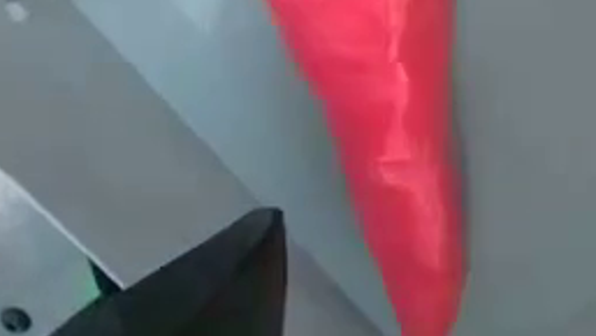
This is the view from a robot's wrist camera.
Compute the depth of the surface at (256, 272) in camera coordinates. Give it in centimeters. 9.1
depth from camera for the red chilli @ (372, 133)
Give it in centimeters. 17.5
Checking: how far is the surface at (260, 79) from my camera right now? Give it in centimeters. 20.2
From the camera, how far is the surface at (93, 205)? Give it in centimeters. 18.0
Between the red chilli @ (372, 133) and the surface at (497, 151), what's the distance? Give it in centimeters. 4.3
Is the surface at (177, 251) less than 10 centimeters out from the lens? no
